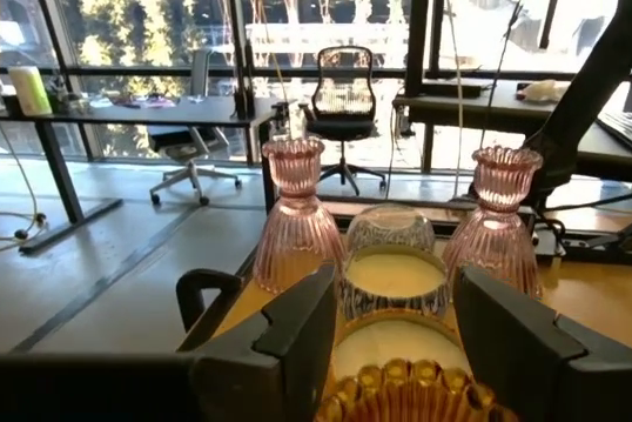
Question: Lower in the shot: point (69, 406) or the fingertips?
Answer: point (69, 406)

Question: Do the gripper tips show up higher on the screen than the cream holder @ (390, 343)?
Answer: yes

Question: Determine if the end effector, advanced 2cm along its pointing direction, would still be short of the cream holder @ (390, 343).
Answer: yes

